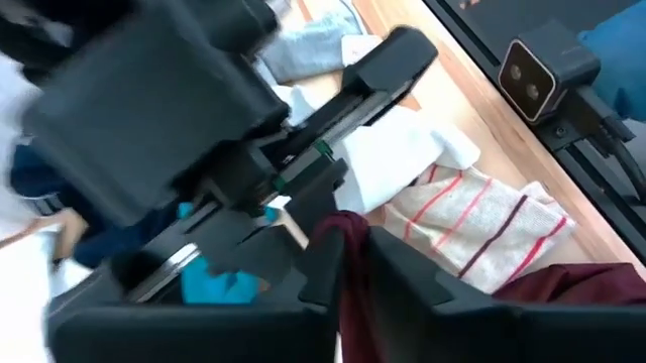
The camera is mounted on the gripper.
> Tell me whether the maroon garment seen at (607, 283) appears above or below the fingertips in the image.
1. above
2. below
2
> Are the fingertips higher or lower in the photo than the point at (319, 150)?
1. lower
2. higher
1
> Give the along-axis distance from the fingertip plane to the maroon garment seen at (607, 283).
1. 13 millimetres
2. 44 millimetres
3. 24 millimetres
2
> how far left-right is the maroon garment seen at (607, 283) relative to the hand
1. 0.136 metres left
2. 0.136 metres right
2
